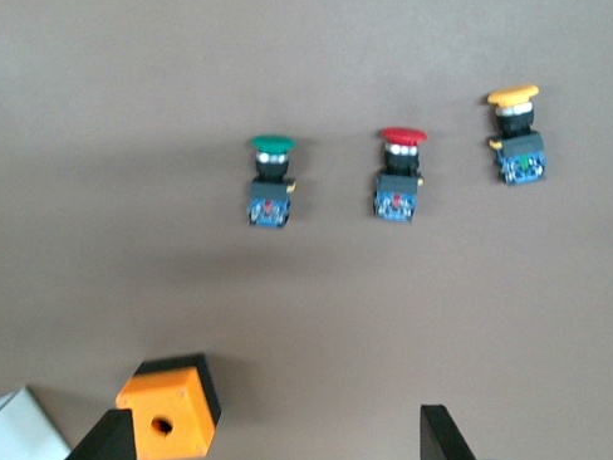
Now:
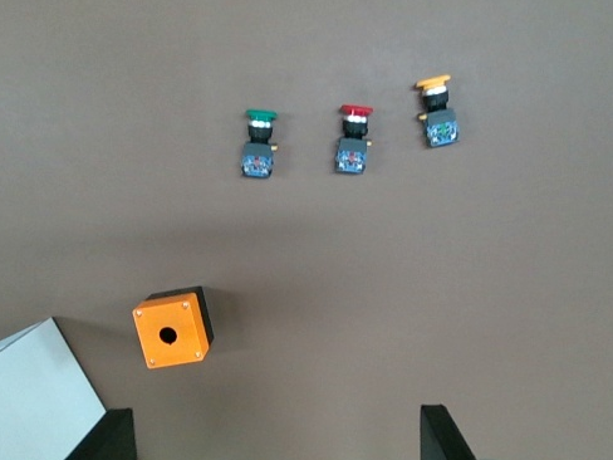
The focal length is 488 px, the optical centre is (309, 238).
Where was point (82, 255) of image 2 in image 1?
[55, 316]
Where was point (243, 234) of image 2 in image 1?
[253, 292]
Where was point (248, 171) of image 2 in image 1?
[256, 219]
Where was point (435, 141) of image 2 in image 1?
[512, 178]
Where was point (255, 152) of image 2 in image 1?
[266, 195]
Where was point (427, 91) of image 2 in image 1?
[504, 109]
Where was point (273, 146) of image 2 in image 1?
[289, 185]
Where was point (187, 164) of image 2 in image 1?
[178, 205]
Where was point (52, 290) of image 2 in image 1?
[23, 356]
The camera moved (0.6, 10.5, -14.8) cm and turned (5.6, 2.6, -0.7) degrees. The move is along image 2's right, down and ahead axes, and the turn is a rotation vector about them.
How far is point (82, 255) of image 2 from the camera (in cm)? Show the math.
Same point in image 1: (55, 316)
Lens distortion: small
With the camera's turn undone = (55, 316) rotated by (-5.6, -2.6, 0.7) degrees = (19, 365)
Parallax in y = 365 - 255 = 110 px
Pixels from centre = 365 - 238 = 127 px
Depth = (focal length * move down - pixels from centre * move ahead) / parallax = (488 * 10.5 - 127 * (-14.8)) / 110 = (5124 - (-1879.6)) / 110 = 7003.6 / 110 = 63.7 cm
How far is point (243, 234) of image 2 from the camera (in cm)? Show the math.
Same point in image 1: (253, 292)
Lens distortion: small
With the camera's turn undone = (253, 292) rotated by (-5.6, -2.6, 0.7) degrees = (228, 341)
Parallax in y = 341 - 234 = 107 px
Pixels from centre = 341 - 238 = 103 px
Depth = (focal length * move down - pixels from centre * move ahead) / parallax = (488 * 10.5 - 103 * (-14.8)) / 107 = (5124 - (-1524.4)) / 107 = 6648.4 / 107 = 62.1 cm
